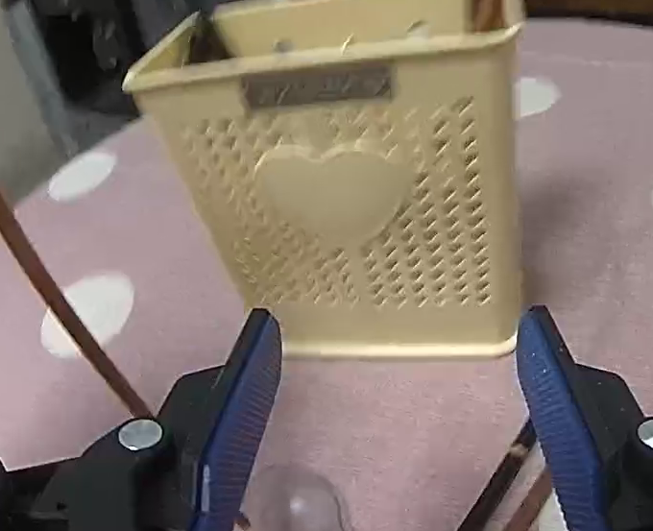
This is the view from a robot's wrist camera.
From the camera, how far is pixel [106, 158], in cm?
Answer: Around 51.8 cm.
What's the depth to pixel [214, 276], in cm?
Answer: About 36.1 cm from the camera.
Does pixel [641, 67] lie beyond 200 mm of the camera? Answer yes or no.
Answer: Yes
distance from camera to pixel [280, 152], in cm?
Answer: Somewhere near 20.9 cm.
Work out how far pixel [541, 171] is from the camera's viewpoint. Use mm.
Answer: 359 mm from the camera.
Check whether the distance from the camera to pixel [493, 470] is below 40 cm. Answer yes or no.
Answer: Yes
